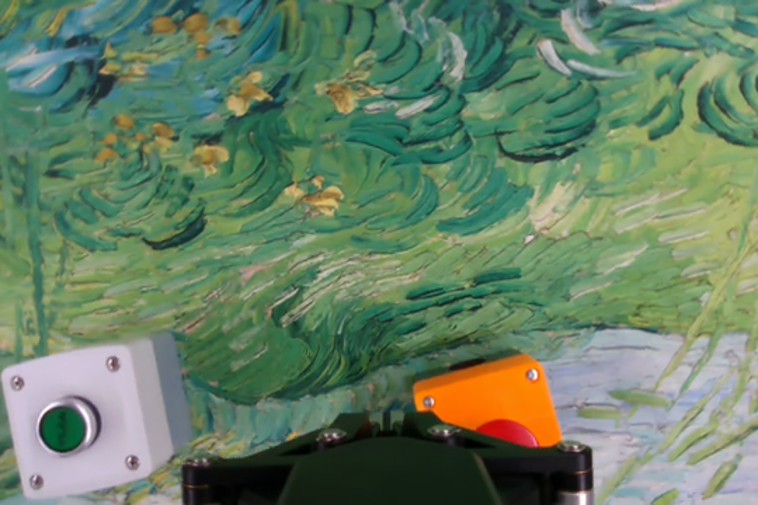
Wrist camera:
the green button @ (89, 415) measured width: 0.030m
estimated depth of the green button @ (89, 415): 0.329m
